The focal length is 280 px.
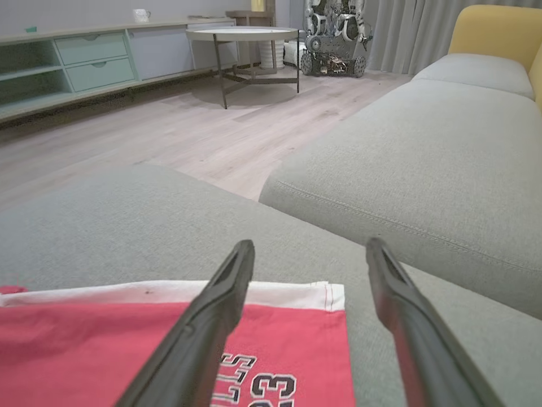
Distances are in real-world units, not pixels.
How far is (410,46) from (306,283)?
361.8 cm

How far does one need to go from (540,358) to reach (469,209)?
256mm

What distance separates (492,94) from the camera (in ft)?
3.154

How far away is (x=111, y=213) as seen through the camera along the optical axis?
40.9 centimetres

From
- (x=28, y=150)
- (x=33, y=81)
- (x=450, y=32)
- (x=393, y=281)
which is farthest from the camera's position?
(x=450, y=32)

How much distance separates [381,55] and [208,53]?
1.988 m

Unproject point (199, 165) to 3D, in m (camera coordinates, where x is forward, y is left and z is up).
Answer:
(1.371, 0.329, 0.175)

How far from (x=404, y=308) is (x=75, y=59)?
2.306m

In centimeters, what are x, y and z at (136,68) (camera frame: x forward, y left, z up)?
(211.9, 92.9, 93.7)

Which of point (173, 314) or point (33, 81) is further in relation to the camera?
point (33, 81)

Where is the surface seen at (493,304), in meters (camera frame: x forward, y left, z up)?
(0.257, -0.234, -0.106)

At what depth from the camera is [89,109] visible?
7.237 feet

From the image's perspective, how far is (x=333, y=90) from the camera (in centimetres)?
252.4

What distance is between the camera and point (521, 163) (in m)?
0.519

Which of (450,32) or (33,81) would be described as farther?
(450,32)

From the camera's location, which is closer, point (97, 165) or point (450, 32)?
point (97, 165)

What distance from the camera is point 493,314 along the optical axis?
0.794 feet

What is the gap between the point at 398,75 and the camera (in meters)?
3.085

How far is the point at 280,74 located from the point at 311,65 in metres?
0.337

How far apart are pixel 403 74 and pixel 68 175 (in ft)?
10.831

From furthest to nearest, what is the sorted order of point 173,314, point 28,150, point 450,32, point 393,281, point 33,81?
point 450,32 → point 33,81 → point 28,150 → point 173,314 → point 393,281

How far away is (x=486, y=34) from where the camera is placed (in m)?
1.953

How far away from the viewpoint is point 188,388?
57 mm
